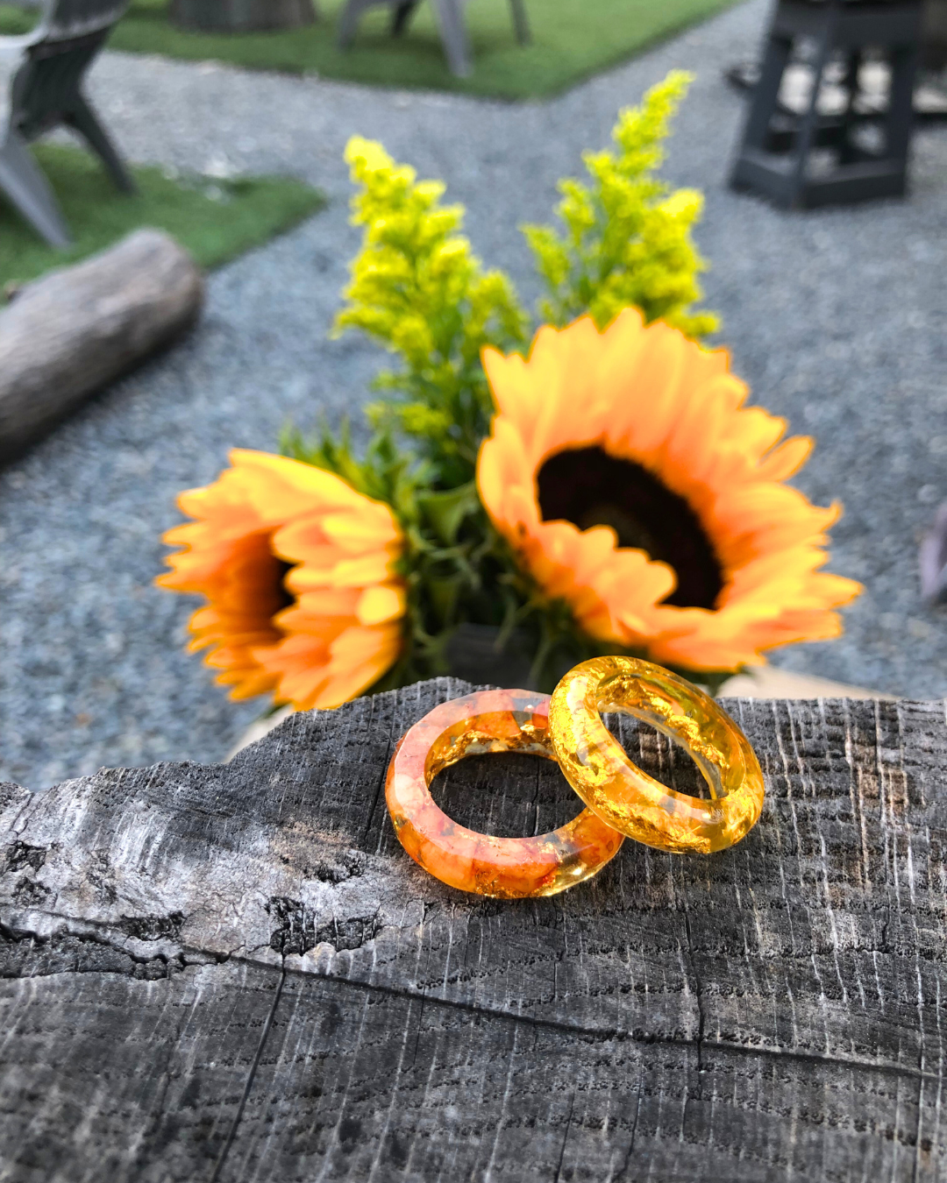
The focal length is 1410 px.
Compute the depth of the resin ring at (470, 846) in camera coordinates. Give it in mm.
141 mm
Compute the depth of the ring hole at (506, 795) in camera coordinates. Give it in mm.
155 mm
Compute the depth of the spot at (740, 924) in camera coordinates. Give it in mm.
143 mm
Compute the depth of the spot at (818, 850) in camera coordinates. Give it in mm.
149 mm
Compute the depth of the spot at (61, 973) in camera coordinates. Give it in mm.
134 mm
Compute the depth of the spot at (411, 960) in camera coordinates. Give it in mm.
138 mm
